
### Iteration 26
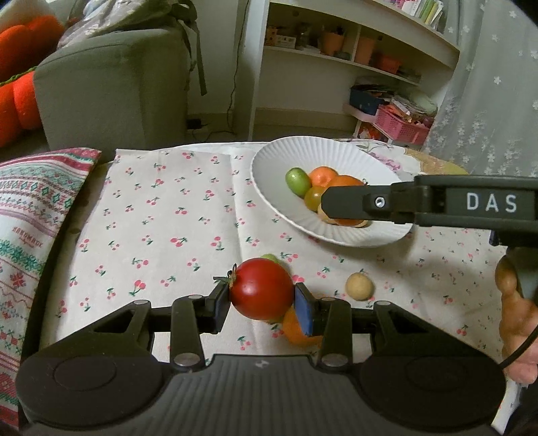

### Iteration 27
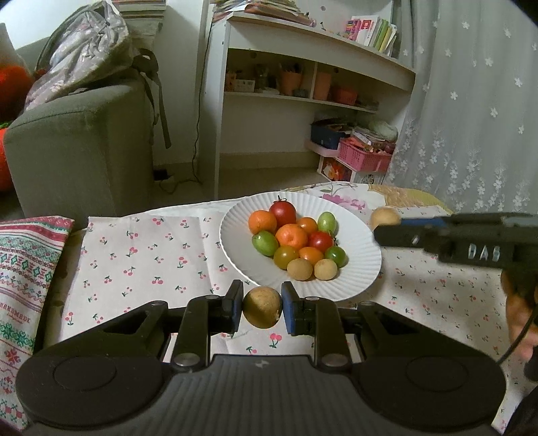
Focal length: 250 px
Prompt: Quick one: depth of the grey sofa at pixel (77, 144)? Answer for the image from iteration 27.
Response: roughly 25.4cm

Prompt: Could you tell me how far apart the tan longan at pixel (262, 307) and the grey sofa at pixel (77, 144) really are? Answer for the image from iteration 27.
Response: roughly 31.7cm

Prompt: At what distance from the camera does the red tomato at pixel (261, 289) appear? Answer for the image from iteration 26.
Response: roughly 13.4cm

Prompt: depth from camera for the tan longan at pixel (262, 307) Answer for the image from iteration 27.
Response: roughly 13.4cm

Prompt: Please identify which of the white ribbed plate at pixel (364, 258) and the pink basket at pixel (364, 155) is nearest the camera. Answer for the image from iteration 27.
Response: the white ribbed plate

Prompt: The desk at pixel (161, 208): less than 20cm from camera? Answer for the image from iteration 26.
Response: no

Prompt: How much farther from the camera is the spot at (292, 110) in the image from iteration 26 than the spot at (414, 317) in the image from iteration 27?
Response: 96.6cm

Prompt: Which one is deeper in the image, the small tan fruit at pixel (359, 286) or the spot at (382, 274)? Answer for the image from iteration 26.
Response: the spot at (382, 274)

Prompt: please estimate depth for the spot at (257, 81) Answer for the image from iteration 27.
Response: roughly 101.1cm

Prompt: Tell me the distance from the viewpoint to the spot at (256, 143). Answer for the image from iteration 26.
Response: roughly 40.6cm

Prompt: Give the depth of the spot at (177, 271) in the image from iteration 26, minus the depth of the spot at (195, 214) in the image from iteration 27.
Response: -16.0cm

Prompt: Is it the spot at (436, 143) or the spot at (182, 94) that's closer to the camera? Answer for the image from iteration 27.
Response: the spot at (436, 143)

